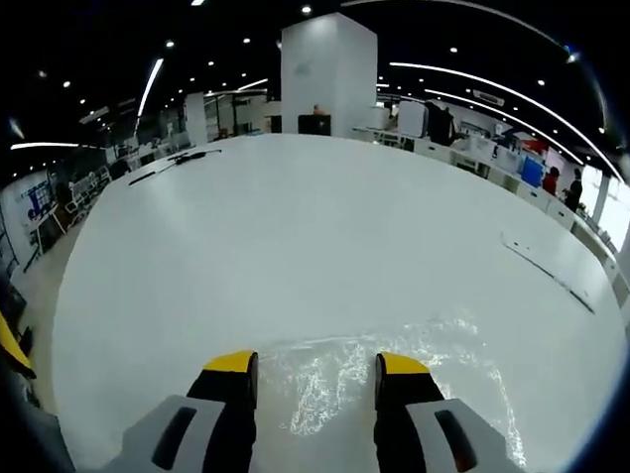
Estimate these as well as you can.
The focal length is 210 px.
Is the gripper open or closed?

Open

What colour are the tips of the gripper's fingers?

Yellow

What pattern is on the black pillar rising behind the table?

The pillar is white and looks plain.

Depth estimate for the white table at (295, 237), please. A rough figure will do.

About 24 centimeters

i need the depth for the zip bag at (394, 381)
A rough figure will do.

About 7 centimeters

For this photo, is the spot at (306, 398) or the spot at (253, 116) closer to the camera?

The spot at (306, 398)

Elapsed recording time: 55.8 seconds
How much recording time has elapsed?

The elapsed recording time is 55.8 seconds.

